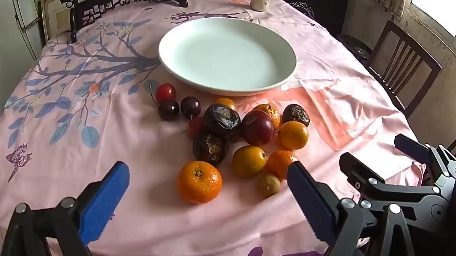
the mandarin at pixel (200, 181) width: 0.043 m
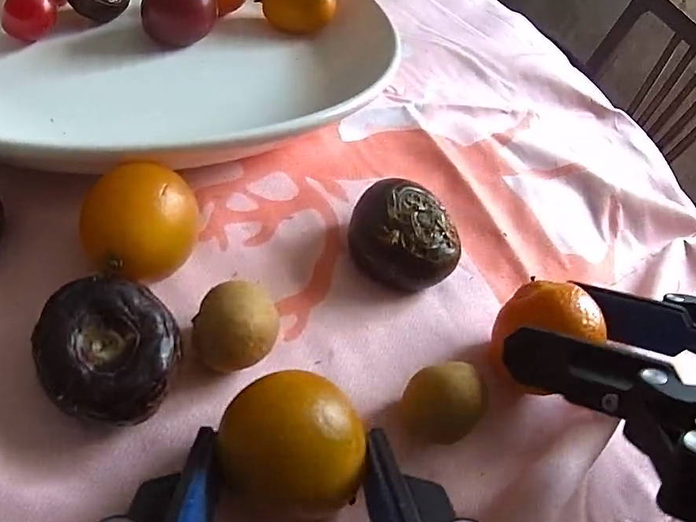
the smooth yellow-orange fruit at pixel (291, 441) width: 0.034 m
